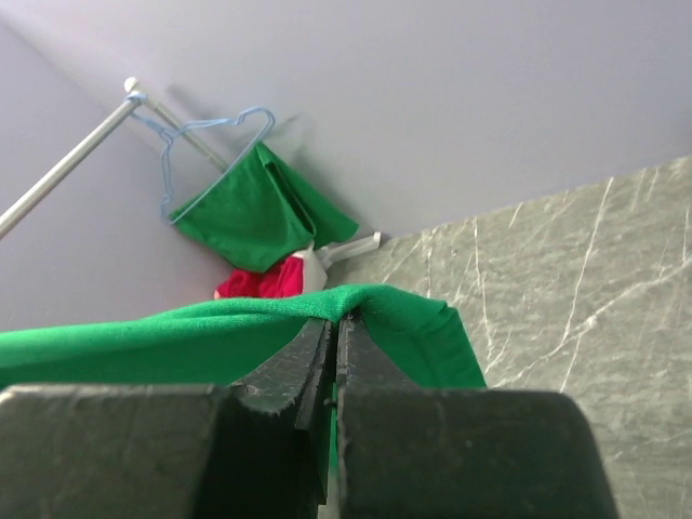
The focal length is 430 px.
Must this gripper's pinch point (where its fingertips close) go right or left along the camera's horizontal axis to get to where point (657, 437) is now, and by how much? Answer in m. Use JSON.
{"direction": "right", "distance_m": 0.321}

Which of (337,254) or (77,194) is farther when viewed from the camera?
(337,254)

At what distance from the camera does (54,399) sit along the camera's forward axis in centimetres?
3.3

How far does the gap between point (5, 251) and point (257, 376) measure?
0.880m

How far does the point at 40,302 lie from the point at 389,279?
65.0 centimetres

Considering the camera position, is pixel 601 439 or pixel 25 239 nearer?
pixel 601 439

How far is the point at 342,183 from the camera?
0.896 meters

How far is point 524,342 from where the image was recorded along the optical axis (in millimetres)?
601

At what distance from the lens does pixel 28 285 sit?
749 mm

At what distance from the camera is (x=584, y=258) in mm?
624

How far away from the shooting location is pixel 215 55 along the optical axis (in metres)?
0.736

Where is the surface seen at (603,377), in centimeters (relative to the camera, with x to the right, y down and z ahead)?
(29.9, 14.5, 50.6)

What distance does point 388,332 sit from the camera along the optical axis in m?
0.156

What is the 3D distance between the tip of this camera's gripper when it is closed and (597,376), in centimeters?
48.6

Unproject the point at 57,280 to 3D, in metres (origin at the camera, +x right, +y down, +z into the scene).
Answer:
(-0.555, 0.043, 0.786)

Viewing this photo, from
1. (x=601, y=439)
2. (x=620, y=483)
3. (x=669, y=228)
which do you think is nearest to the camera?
(x=620, y=483)

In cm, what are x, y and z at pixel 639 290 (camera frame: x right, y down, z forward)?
(36.8, 4.3, 54.5)

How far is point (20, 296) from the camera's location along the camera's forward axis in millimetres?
735

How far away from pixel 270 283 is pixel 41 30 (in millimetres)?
667

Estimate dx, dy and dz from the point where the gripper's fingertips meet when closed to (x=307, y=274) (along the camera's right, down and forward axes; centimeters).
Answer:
(-9.5, 1.7, 76.1)

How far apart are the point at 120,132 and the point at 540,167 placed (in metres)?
0.867

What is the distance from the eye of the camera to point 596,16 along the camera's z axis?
52.9cm

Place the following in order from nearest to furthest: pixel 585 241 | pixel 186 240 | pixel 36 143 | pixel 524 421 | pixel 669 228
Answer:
pixel 524 421 < pixel 669 228 < pixel 585 241 < pixel 36 143 < pixel 186 240

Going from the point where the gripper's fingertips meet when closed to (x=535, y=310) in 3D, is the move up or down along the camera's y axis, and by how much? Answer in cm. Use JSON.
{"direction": "down", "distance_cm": 6.0}

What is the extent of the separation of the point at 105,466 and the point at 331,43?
0.719m

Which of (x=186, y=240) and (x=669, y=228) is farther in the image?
(x=186, y=240)

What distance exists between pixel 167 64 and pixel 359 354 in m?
0.855
